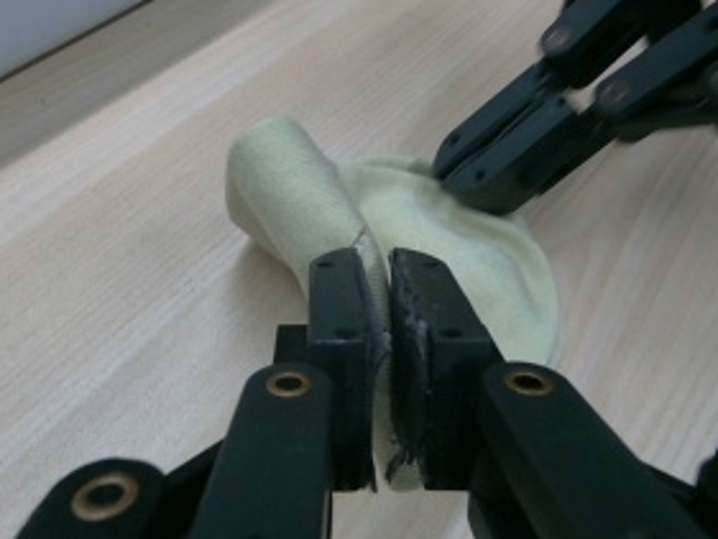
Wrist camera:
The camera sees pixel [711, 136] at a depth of 227 mm.
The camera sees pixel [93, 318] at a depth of 150 mm.
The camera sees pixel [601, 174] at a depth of 208 mm.
